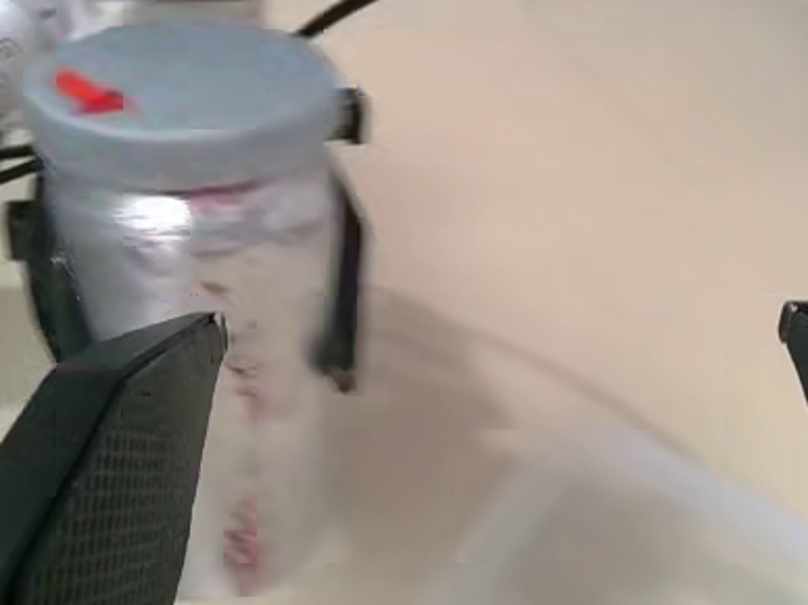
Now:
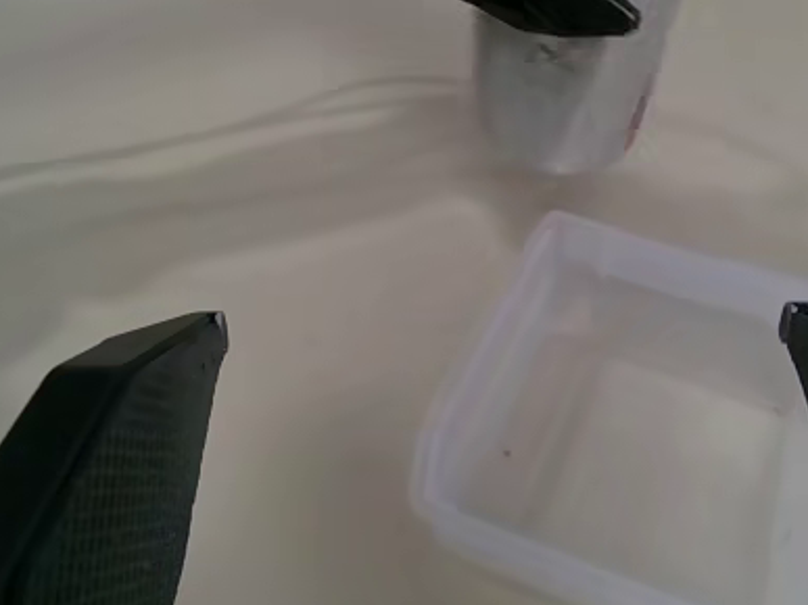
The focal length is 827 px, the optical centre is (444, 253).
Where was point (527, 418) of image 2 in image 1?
out of view
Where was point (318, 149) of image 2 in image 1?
[383, 295]
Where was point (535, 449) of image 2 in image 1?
out of view
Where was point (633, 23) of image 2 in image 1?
moved
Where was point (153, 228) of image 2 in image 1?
hidden
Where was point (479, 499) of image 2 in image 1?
out of view
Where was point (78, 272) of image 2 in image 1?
hidden
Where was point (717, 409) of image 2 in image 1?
out of view
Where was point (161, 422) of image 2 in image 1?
on the gripper
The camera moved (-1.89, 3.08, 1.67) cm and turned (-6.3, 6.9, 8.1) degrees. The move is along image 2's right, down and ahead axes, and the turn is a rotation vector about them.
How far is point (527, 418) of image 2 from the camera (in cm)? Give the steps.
Same point in image 1: out of view, so can't triangulate
Depth by eye ≈ 25.7 cm
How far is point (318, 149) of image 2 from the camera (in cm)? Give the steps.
Same point in image 1: (383, 295)
Lens distortion: small
Without the rotation = (383, 295) rotated by (6.3, -6.9, -8.1) degrees = (282, 220)
Shift in y = 220 − 149 = 71 px
Pixels from centre = 220 − 253 = -33 px
Depth = (focal length × move down − pixels from centre × move ahead) ÷ shift = (827 × 3.08 − (-33) × 1.67) ÷ 71 = (2547.16 − (-55.11)) ÷ 71 = 2602.27 ÷ 71 = 36.7 cm
